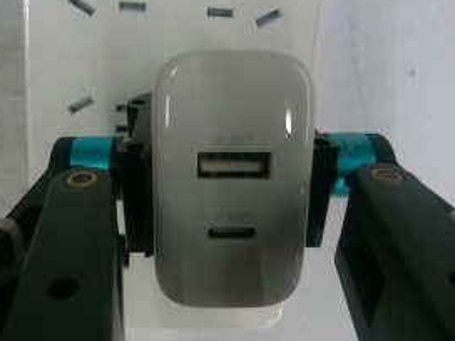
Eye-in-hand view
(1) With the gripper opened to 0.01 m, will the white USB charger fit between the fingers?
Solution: No
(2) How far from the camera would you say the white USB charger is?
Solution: Roughly 0.084 m.
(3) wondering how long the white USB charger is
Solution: That's around 0.061 m.
